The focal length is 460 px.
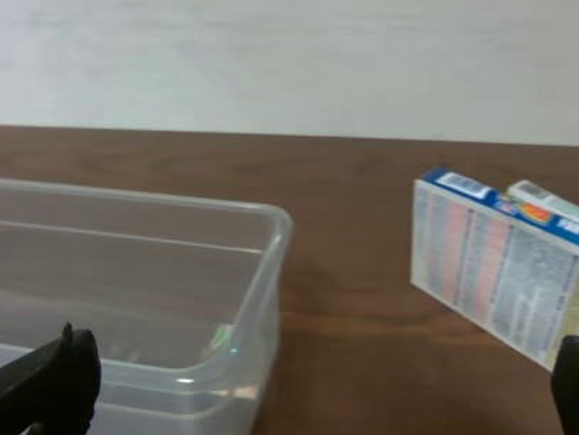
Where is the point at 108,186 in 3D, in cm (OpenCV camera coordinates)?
(-19.6, -3.4, 51.5)

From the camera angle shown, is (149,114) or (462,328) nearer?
(462,328)

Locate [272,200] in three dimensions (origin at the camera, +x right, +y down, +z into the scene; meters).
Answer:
(-0.016, -0.018, 0.476)

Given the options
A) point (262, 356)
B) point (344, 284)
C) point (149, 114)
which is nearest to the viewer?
point (262, 356)

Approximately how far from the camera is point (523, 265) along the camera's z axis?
0.879ft

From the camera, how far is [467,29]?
50.7 cm

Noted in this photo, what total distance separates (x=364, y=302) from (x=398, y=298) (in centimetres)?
2.7

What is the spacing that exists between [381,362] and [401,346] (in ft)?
0.066

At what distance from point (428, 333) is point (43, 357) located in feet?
0.923

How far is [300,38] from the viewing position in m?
0.541

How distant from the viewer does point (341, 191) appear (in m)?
0.488

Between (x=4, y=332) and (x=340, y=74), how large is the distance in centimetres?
42.7

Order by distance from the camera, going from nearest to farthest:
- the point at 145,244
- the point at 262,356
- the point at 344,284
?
the point at 262,356 → the point at 145,244 → the point at 344,284

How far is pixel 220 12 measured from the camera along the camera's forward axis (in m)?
0.541

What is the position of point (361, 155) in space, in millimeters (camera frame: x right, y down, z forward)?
(90, -77, 559)

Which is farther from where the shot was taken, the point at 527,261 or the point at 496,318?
the point at 496,318

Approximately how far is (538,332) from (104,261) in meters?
0.303

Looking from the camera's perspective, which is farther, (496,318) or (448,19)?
(448,19)

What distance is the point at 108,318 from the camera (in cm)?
34.8

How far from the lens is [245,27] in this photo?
54.5 cm

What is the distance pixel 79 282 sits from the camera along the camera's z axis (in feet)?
1.201

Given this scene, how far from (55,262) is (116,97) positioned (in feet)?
1.102

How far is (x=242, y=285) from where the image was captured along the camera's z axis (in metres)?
0.325
